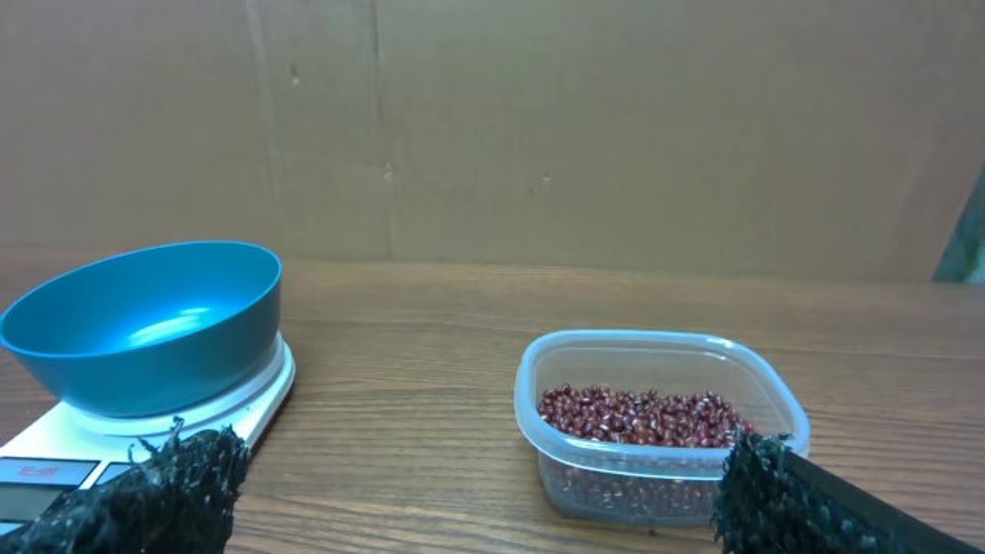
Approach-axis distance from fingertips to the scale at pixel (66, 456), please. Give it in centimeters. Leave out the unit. 16.3
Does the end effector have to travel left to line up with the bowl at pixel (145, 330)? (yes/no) yes
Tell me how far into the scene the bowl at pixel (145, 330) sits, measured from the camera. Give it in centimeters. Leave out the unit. 40.0
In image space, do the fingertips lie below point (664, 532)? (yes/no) no
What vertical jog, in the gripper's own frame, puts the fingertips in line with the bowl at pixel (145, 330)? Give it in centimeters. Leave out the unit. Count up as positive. -13.6
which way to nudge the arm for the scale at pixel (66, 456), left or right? left
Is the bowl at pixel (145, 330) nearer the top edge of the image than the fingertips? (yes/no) yes
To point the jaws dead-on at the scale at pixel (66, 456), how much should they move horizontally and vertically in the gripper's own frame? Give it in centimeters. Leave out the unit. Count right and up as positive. [-26.7, -16.3]
